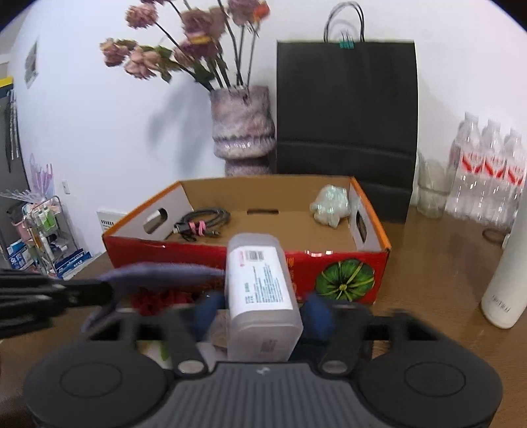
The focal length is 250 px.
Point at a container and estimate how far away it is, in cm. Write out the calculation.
Pixel: (260, 277)
Opposite edges: (227, 298), (295, 296)
Size in pixels = √((295 − 227)² + (298 − 296)²) = 68 px
Physical size ≈ 3.9 cm
Distance from the camera = focal length × physical size ÷ size in pixels = 250 × 3.9 ÷ 68 = 14.3 cm
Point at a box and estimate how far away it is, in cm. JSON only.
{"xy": [343, 280], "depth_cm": 21.6}
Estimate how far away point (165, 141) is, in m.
0.668
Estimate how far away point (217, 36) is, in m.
0.298
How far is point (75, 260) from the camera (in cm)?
121.2
